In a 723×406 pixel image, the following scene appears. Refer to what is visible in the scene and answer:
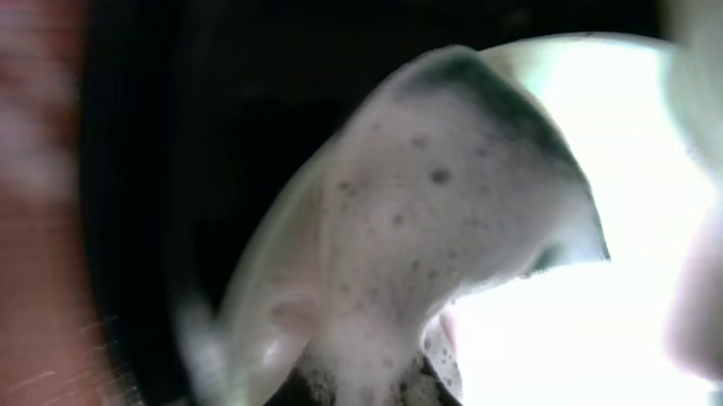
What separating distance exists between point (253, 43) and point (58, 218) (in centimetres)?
6.7

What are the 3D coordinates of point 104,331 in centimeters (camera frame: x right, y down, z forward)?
(-7.2, 3.5, 10.0)

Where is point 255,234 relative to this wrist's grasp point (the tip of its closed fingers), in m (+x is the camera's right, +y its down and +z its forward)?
(-0.029, -0.025, 0.007)

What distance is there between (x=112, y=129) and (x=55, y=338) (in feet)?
0.195

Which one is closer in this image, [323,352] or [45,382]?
[323,352]

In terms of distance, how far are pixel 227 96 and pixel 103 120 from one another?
0.031 meters

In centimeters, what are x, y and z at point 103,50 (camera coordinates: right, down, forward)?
(-6.4, -3.7, 8.8)

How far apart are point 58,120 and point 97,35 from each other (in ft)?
0.075

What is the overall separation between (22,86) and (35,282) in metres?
0.050

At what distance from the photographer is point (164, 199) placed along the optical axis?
0.316ft

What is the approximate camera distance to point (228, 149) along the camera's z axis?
9.9 centimetres

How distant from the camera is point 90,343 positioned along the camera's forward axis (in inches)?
3.93

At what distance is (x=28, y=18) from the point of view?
0.279ft

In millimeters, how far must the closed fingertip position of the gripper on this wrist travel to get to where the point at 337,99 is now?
63

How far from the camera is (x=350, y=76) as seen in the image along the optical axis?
0.101 m

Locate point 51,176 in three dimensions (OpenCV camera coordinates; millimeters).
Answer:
(-79, -7, 91)

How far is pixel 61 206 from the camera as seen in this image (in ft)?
0.304

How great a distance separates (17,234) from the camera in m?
0.093

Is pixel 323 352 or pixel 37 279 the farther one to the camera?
pixel 37 279

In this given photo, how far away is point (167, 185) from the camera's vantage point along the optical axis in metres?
0.096

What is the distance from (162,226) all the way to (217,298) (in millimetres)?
25

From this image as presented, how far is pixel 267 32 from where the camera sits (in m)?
0.094
